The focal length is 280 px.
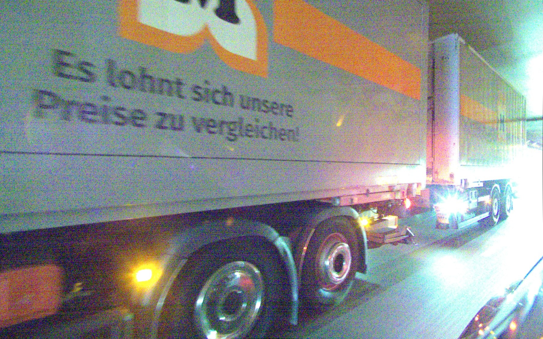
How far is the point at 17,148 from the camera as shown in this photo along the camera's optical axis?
124 centimetres

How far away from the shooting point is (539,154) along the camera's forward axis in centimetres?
3502

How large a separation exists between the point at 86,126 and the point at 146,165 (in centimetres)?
33

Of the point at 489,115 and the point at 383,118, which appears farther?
the point at 489,115

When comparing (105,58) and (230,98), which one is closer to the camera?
(105,58)

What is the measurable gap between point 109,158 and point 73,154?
0.49ft

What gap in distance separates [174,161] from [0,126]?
2.43 ft

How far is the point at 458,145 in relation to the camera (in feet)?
17.3

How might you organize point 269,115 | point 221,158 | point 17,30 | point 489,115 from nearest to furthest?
1. point 17,30
2. point 221,158
3. point 269,115
4. point 489,115

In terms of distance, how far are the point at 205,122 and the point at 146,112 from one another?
57cm

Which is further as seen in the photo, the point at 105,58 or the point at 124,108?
the point at 124,108

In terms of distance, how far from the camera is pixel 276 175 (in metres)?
2.26

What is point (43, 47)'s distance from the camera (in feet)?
3.99

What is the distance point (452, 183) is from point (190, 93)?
18.1ft

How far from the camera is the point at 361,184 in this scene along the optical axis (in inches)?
121

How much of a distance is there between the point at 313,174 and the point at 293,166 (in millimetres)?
272

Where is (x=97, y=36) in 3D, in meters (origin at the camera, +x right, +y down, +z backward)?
(-0.88, -0.65, -1.45)

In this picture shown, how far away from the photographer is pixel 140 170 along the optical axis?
4.93 feet

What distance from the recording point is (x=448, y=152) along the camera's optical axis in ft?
17.7

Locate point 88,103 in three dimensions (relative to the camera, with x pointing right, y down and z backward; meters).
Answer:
(-0.87, -0.29, -1.36)

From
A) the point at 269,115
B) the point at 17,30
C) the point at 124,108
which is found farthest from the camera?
the point at 269,115

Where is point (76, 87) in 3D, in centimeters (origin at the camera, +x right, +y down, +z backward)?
(-94, -37, -138)

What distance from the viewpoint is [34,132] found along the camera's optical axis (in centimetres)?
127
